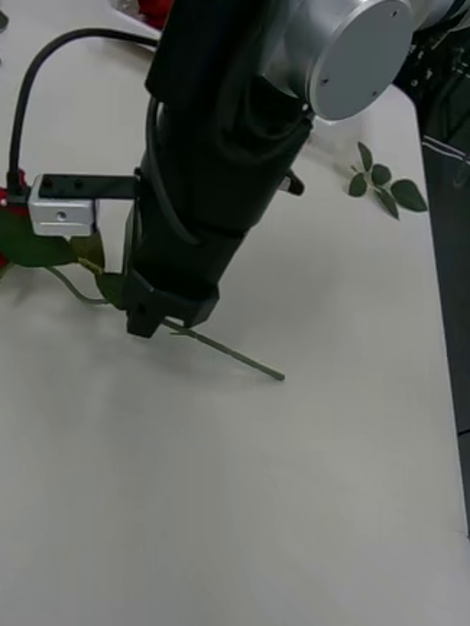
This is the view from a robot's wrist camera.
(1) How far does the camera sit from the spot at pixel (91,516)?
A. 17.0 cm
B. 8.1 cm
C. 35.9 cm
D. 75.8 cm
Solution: C. 35.9 cm
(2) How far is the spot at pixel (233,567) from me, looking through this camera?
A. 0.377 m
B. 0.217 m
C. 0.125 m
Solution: A. 0.377 m
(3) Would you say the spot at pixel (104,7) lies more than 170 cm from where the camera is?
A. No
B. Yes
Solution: A. No
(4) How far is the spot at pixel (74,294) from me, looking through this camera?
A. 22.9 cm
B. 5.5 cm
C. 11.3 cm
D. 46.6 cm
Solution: D. 46.6 cm
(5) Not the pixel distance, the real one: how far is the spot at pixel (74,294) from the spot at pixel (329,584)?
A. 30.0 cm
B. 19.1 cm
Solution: A. 30.0 cm
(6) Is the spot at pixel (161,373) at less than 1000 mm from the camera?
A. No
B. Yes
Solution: B. Yes
